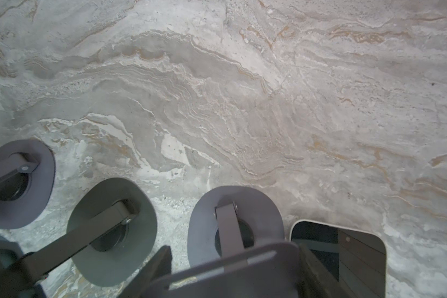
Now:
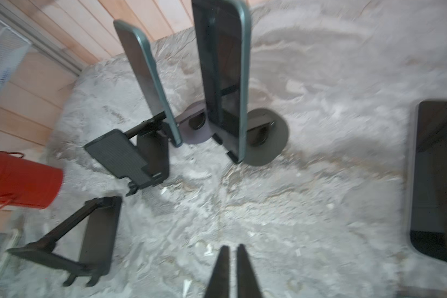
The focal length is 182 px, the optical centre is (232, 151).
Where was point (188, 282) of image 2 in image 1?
out of view
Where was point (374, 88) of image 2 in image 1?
[271, 176]
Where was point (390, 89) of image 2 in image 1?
[288, 182]
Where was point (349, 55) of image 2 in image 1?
[250, 112]
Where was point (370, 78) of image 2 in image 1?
[269, 159]
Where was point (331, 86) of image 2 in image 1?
[221, 160]
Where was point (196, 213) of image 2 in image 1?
out of view
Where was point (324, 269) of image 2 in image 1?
out of view
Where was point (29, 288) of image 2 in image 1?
out of view
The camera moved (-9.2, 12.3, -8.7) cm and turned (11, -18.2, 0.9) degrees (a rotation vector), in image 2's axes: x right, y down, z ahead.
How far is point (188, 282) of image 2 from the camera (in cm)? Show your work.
In image 1: out of view, so can't triangulate
Depth by eye ≈ 22.9 cm
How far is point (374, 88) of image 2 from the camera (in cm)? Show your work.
In image 1: (271, 176)
Lens distortion: small
With the camera's turn undone = (271, 176) rotated by (-11, 18.2, -0.9) degrees = (343, 218)
Disparity in y = 218 − 88 = 130 px
Pixels from centre = 218 − 151 = 67 px
Depth = (focal length × move down − pixels from centre × move ahead) / disparity = (182 × 12.3 − 67 × (-8.7)) / 130 = (2238.6 − (-582.9)) / 130 = 2821.5 / 130 = 21.7 cm
